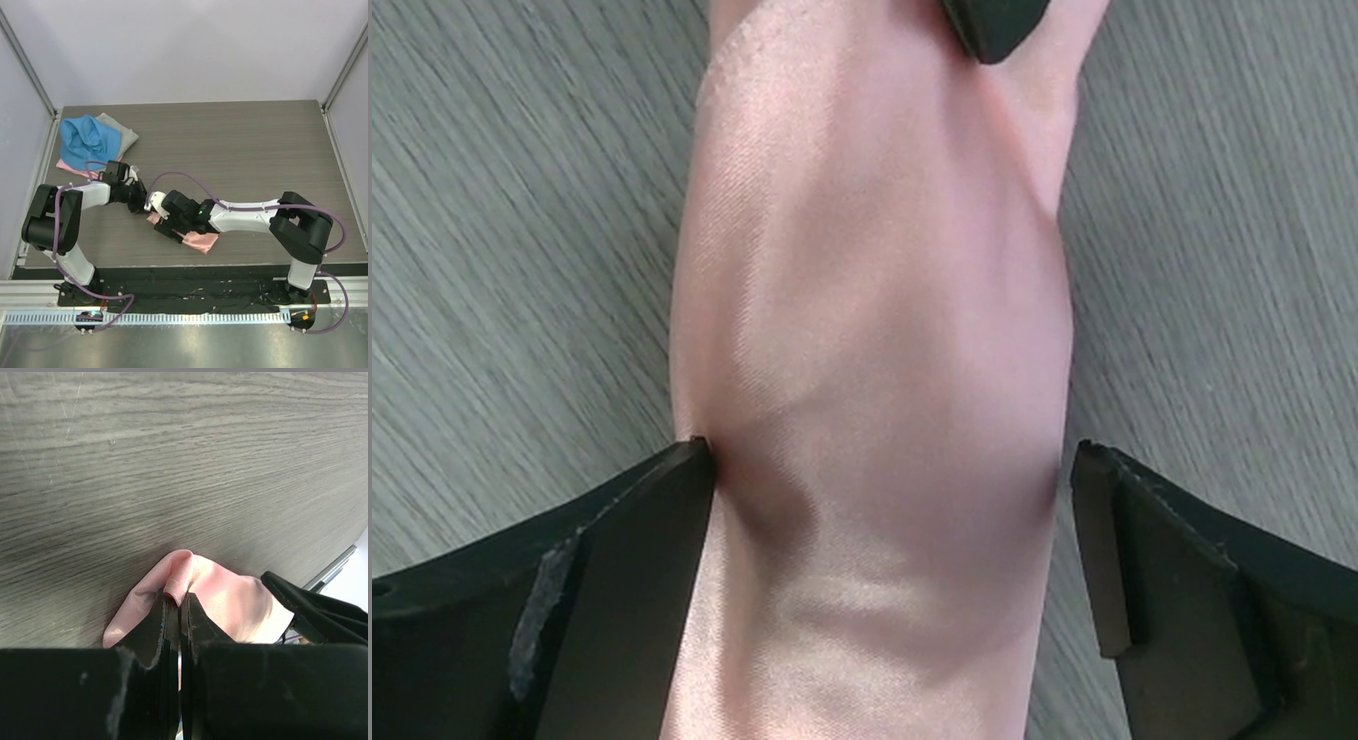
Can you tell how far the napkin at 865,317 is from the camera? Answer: Approximately 13.0 cm.
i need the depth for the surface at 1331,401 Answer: Approximately 17.1 cm.
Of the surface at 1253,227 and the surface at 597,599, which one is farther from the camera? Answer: The surface at 1253,227.
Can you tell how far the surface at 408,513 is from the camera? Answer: Approximately 15.5 cm.
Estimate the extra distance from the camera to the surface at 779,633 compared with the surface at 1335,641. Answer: Approximately 8.1 cm.
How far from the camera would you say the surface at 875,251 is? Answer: Approximately 12.8 cm.
